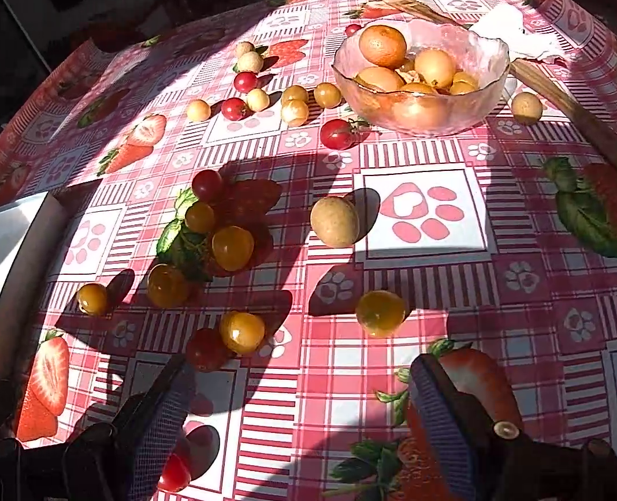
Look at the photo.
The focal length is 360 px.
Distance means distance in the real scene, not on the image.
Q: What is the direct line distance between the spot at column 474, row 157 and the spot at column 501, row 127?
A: 0.046 m
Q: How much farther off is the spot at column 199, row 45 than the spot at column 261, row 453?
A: 0.306 m
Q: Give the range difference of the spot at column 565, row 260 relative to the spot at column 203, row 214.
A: -0.056 m
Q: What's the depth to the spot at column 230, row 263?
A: 0.190 m
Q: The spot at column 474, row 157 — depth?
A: 0.210 m
